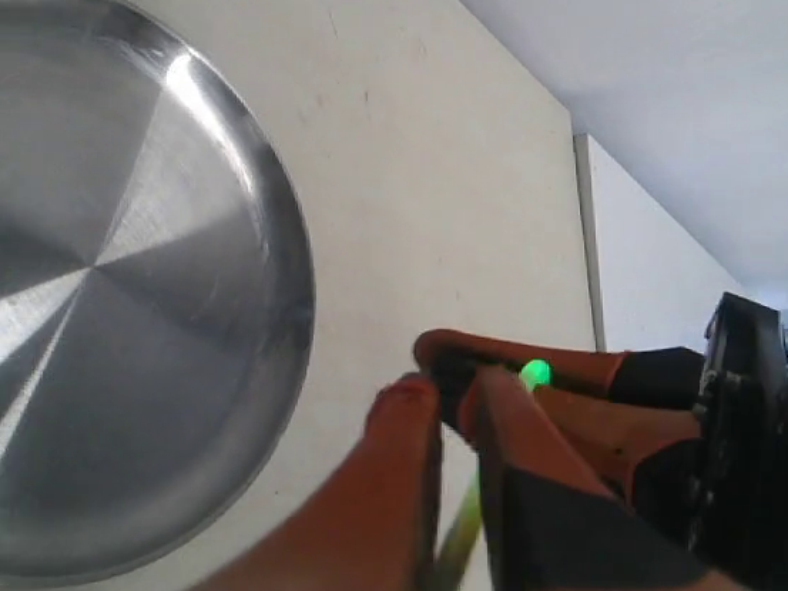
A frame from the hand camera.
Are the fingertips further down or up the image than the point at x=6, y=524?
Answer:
Up
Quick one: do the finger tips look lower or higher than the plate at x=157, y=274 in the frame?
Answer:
Lower
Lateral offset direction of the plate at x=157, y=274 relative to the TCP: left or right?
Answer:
Left
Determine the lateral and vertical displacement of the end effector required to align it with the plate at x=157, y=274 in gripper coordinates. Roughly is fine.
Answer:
14 cm left, 6 cm down
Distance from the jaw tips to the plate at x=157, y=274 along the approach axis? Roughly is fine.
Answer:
20 cm
